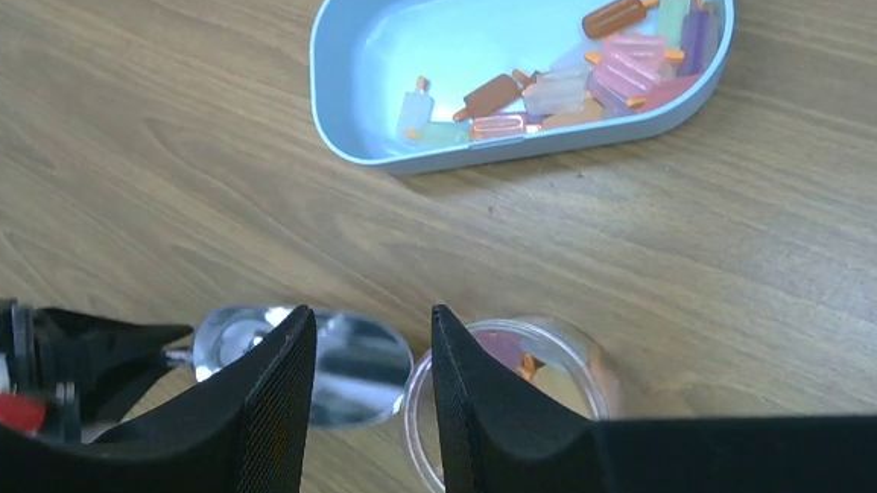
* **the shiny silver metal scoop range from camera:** 25 cm
